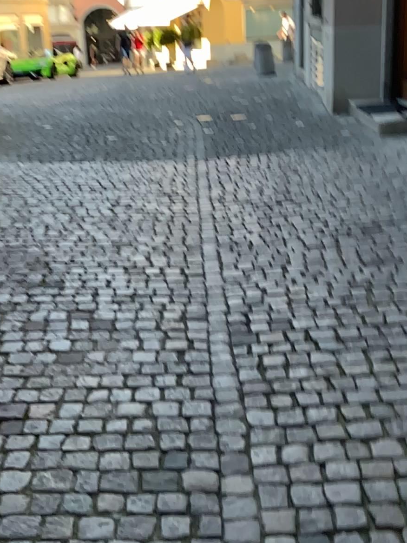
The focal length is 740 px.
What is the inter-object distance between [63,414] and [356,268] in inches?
65.9

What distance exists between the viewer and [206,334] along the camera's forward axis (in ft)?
9.87

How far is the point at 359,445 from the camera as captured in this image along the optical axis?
2.22 m

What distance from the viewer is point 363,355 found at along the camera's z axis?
2.73 m

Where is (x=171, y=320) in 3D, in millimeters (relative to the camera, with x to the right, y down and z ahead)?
(-136, 204, 3147)

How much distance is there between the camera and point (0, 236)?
4.28m

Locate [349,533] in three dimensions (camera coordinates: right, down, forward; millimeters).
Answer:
(355, 636, 1890)

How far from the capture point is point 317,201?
4.66 meters

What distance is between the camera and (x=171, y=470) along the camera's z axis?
7.15 ft

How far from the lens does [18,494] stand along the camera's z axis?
82.1 inches

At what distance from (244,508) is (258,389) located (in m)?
0.60

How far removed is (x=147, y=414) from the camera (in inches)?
96.7

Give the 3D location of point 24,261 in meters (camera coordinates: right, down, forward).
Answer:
(-0.94, -0.05, 3.88)

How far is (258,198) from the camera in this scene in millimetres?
4849
